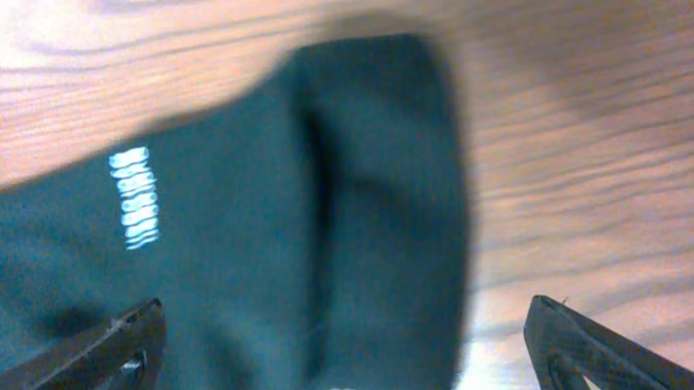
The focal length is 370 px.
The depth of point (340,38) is 20.3 centimetres.
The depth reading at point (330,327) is 22.2 centimetres.
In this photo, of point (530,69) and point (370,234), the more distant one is point (370,234).
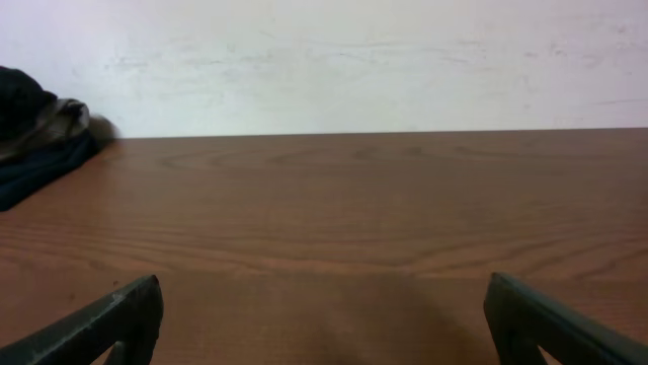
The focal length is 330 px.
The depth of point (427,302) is 29.0 centimetres.
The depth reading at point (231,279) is 32.7 centimetres.
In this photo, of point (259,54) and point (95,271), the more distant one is point (259,54).
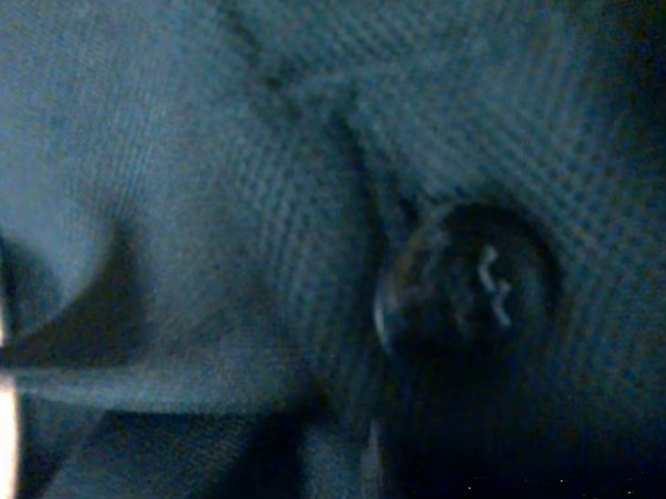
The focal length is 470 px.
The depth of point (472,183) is 8.9 centimetres.
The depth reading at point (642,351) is 8.1 centimetres.
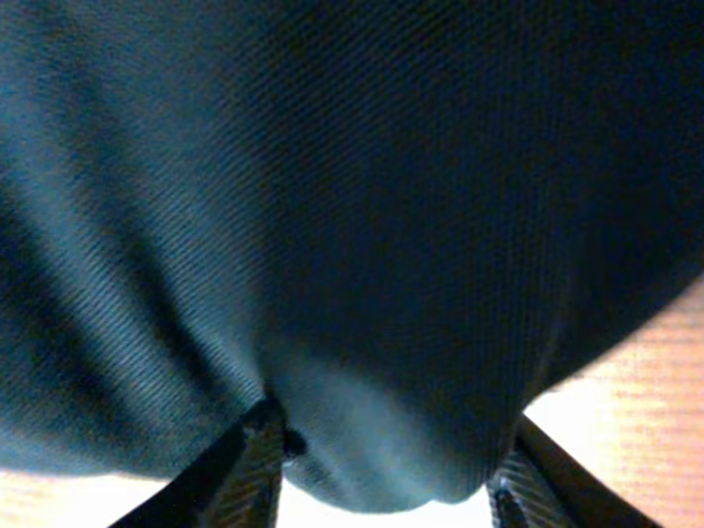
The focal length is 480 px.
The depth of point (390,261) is 9.1 centimetres.
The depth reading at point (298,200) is 9.0 centimetres.
